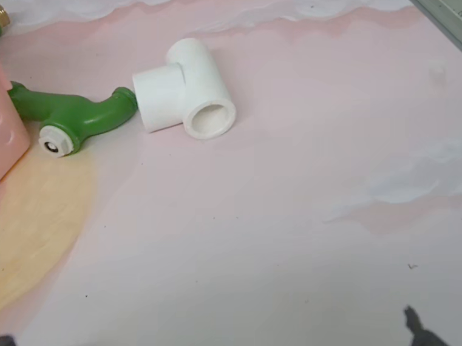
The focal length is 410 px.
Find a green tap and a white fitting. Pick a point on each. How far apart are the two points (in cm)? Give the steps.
Green tap: pixel (71, 118), depth ≈ 27.1 cm
White fitting: pixel (180, 93), depth ≈ 26.3 cm
Gap in the image plane ≈ 7.5 cm
Depth gap = 27.1 − 26.3 = 0.8 cm
Straight-line distance = √(gap in the image plane² + depth gap²) = √(7.5² + 0.8²) = 7.5 cm
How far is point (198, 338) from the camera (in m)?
0.19
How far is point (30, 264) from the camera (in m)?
0.23
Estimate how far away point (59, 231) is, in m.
0.24
